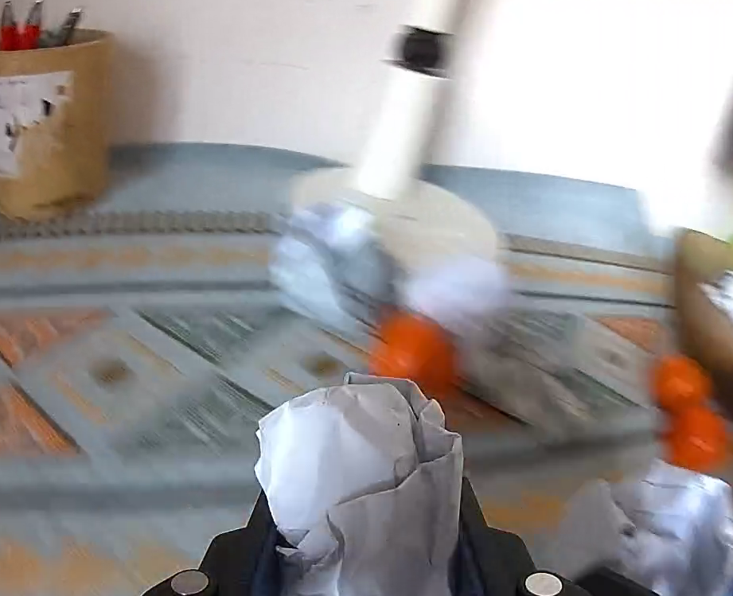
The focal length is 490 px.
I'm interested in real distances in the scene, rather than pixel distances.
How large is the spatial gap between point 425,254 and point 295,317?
10.1cm

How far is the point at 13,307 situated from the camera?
211 millimetres

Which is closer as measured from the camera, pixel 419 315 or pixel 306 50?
pixel 419 315

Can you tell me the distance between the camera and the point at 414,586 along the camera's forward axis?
0.082 m

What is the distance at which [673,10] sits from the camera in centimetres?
37.5

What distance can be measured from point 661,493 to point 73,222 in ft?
1.129

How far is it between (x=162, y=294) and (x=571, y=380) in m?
0.237

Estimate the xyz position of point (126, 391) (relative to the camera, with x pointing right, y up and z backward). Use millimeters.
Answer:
(-104, -38, -191)

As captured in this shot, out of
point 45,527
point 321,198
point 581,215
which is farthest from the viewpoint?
point 581,215

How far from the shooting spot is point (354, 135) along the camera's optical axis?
1.341 ft

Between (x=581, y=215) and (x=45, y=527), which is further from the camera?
(x=581, y=215)

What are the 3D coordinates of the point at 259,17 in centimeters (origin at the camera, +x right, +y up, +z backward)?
(-8.0, 21.8, -32.7)

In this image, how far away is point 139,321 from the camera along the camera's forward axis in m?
0.227

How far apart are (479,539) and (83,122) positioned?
0.317 m

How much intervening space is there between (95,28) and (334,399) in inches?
14.18

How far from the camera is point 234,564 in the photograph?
0.238 ft

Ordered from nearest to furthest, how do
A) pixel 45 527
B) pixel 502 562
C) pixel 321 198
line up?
pixel 502 562 < pixel 45 527 < pixel 321 198

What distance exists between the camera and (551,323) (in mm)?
313

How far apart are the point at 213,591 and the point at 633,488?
119 mm

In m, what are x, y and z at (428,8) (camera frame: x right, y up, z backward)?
(0.042, 0.200, -0.291)

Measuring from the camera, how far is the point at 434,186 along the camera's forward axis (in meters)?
0.405

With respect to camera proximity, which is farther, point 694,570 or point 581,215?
point 581,215

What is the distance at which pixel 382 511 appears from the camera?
0.086 m
